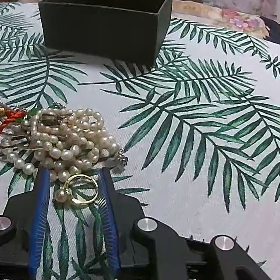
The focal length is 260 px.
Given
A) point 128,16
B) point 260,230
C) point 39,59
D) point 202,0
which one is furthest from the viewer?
point 202,0

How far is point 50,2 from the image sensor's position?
0.24 metres

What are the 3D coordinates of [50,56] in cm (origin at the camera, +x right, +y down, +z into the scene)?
(-9.4, -9.0, 25.2)

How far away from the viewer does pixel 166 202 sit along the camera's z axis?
153mm

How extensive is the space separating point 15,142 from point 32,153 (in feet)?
0.06

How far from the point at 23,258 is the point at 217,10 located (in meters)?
1.50

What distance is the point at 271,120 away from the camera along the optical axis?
21.4 centimetres

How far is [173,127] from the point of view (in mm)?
196

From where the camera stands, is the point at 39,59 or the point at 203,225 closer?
the point at 203,225

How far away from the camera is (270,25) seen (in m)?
1.21

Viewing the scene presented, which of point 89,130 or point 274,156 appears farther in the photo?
point 274,156

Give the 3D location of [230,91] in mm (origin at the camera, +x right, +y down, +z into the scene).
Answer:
(91, -45, 238)

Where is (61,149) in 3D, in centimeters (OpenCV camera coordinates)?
(-4.8, 0.6, 15.2)

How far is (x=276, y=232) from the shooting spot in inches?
5.60

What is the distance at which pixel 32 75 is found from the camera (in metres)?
0.23

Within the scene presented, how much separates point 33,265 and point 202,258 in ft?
0.18

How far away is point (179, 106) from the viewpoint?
0.21 meters

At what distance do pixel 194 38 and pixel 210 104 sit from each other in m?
0.14

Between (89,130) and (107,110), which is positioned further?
(107,110)

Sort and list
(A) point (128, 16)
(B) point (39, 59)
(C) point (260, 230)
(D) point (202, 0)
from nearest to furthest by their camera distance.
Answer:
(C) point (260, 230) < (A) point (128, 16) < (B) point (39, 59) < (D) point (202, 0)

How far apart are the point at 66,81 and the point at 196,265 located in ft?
0.64

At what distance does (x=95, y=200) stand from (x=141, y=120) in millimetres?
76

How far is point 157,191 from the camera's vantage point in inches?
6.20
